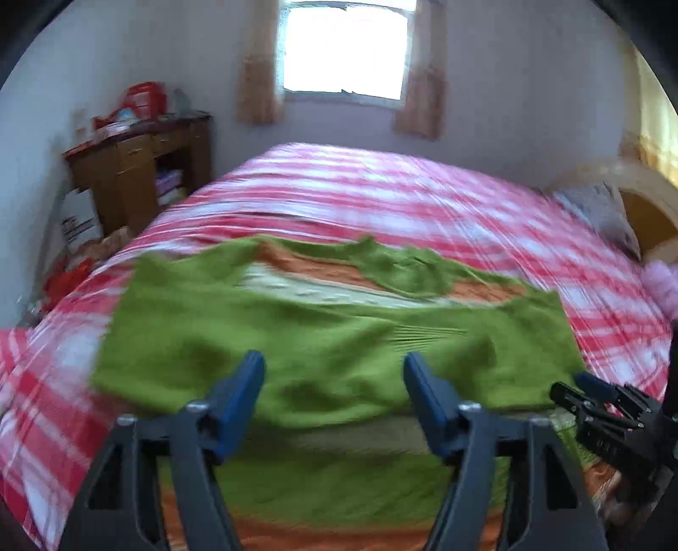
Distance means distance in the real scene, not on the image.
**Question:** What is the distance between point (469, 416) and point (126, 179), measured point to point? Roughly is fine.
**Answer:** My estimate is 1.63 m.

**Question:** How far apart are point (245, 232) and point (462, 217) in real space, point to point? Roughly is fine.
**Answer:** I'd say 0.45 m.

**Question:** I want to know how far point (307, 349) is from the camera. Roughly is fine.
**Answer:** Its depth is about 0.19 m.

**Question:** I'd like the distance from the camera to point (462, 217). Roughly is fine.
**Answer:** It's roughly 0.52 m from the lens.

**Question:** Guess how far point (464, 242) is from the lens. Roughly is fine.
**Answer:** Around 0.42 m.

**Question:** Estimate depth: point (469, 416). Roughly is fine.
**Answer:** Depth: 0.07 m.

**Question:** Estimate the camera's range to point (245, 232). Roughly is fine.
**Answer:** It's 0.35 m away.

